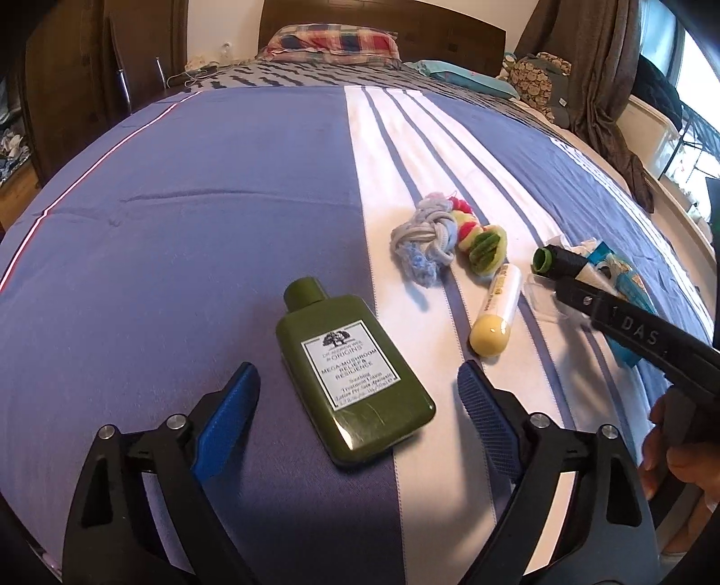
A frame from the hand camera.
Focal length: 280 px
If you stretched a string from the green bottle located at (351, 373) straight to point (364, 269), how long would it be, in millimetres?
About 77 millimetres, straight-line.

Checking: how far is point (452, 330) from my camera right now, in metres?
Looks like 0.139 metres.

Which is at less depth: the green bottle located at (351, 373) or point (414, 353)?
Closer: the green bottle located at (351, 373)

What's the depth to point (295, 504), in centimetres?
About 8.0 centimetres.

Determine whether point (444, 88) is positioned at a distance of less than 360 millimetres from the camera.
no

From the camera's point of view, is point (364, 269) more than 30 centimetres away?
no

